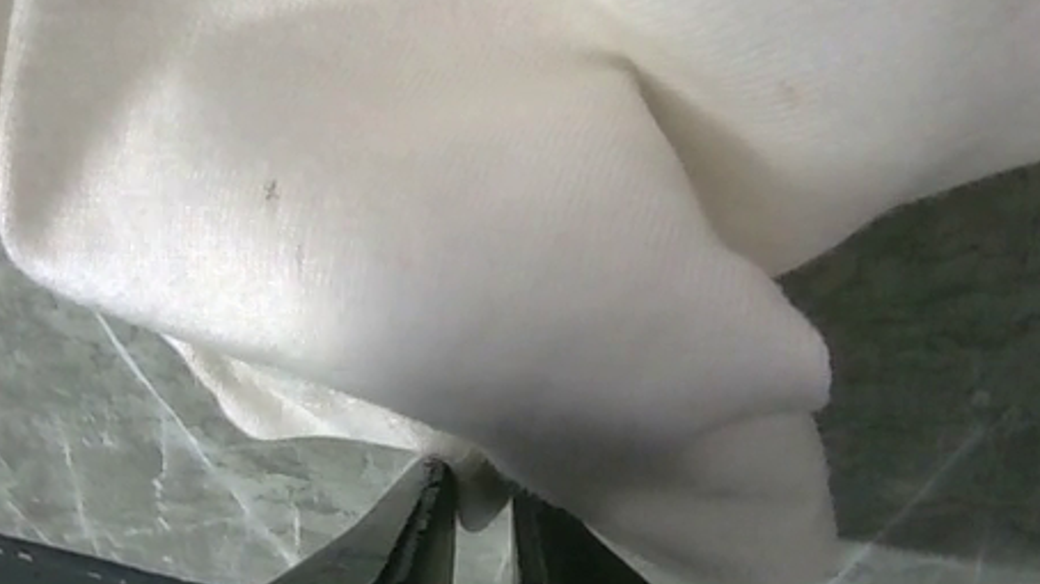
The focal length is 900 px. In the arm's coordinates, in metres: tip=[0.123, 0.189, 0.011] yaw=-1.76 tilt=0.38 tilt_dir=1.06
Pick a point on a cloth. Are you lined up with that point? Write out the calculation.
Cloth: at (447, 120)
Going straight down, the gripper lands at: (483, 469)
Gap right in the picture ≈ 0.010 m, ignoring height (the point only appears left of the landing spot because of the viewpoint)
Gap up in the picture ≈ 0.079 m
Picture right, in the arm's axes = (cos(yaw), sin(yaw)) = (cos(-1.76), sin(-1.76)) = (-0.188, -0.982)
Picture up, in the arm's axes = (-sin(yaw), cos(yaw)) = (0.982, -0.188)
Move = gap right × picture right + gap up × picture up = 0.010 × (-0.188, -0.982) + 0.079 × (0.982, -0.188) = (0.076, -0.025) m
New position = tip + move = (0.123, 0.189) + (0.076, -0.025) = (0.199, 0.164) m
Distance to move = √(0.076² + (-0.025)²) = 0.080 m
Lined up (within 0.02 m)? 0.080 ≥ 0.02, so no
